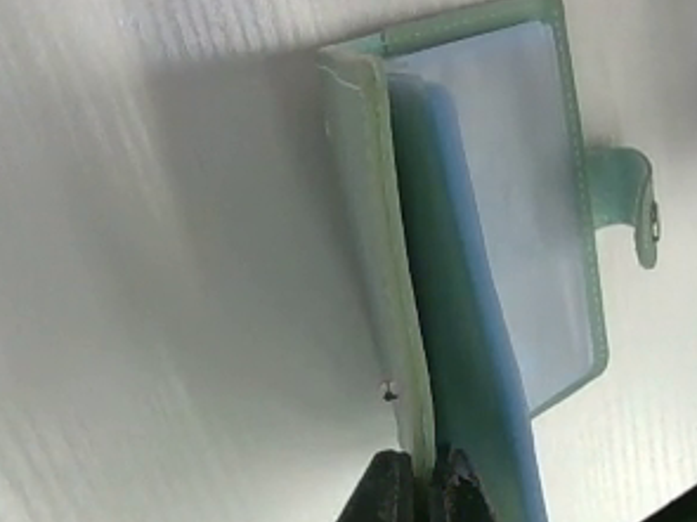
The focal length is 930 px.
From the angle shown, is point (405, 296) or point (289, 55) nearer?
point (405, 296)

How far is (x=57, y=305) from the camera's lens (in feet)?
0.614

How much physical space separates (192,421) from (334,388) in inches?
1.39

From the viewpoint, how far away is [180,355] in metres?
0.201

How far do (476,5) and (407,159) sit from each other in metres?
0.111

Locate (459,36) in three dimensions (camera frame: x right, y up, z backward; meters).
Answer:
(0.026, 0.052, -0.221)

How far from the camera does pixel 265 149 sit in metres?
0.203

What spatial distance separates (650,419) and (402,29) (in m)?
0.145

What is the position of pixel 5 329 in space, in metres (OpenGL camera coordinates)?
(-0.066, -0.014, -0.183)

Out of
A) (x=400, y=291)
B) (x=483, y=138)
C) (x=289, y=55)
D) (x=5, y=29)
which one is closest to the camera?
(x=400, y=291)

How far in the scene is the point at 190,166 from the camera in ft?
0.642

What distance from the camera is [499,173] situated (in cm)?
23.1

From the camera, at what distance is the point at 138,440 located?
19.9 centimetres

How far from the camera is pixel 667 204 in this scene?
26.6 cm

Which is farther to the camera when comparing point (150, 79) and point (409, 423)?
point (150, 79)

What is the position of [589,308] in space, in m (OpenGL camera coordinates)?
(0.068, -0.013, -0.255)

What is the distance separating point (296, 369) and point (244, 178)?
46mm

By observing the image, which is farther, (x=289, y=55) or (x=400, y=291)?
(x=289, y=55)

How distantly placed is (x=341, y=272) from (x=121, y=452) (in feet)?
0.207

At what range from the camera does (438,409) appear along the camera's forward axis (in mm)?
132

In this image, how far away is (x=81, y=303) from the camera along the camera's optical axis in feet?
0.621

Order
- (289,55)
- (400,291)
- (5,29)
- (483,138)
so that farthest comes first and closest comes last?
1. (483,138)
2. (289,55)
3. (5,29)
4. (400,291)

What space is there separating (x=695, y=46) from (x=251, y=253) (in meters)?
0.144
